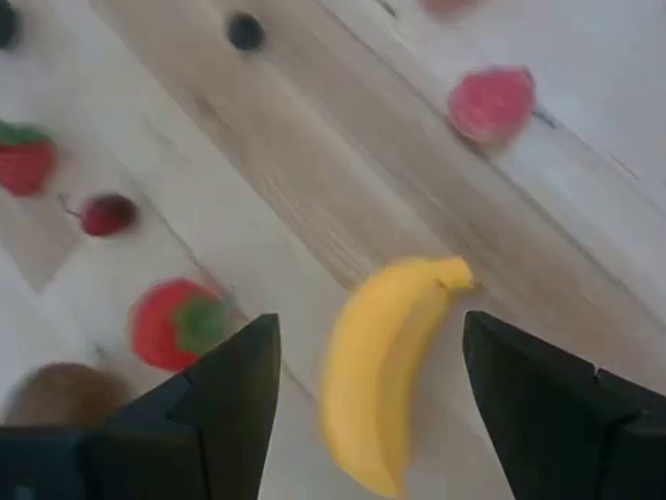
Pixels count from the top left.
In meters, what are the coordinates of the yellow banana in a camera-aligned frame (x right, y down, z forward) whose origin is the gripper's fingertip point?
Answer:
0.012, 0.002, 0.050
